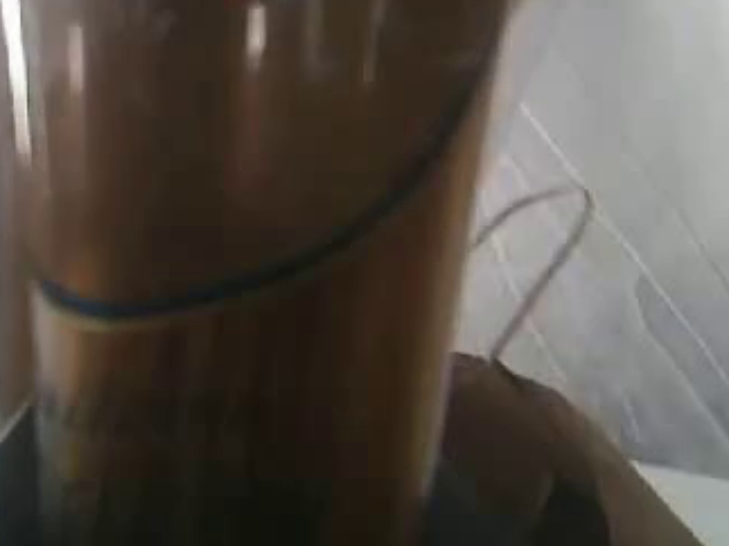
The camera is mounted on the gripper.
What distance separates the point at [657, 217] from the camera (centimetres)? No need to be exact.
75

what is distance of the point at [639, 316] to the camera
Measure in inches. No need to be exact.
33

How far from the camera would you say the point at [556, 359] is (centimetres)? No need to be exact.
94

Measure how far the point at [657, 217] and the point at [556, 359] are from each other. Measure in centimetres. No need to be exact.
22

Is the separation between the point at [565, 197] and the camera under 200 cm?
yes

